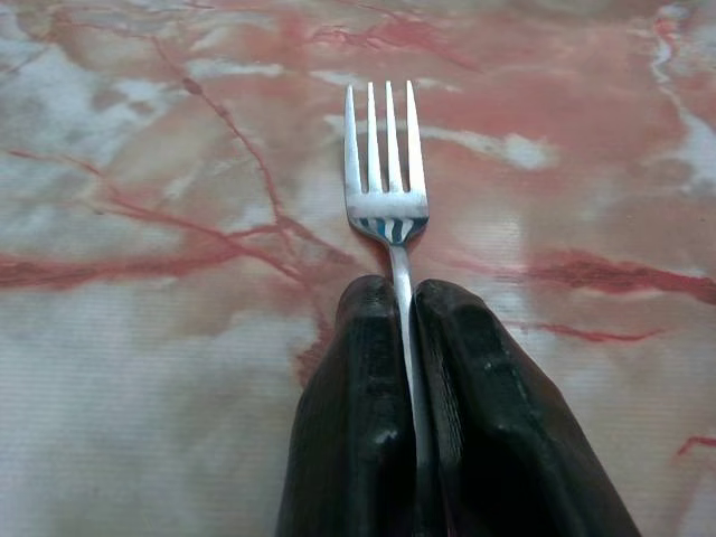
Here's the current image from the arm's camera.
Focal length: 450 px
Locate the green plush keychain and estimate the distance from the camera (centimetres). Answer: no green plush keychain visible
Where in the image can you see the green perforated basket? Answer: not visible
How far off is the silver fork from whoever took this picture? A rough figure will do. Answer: 13cm
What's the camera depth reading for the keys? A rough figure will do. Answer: not in view
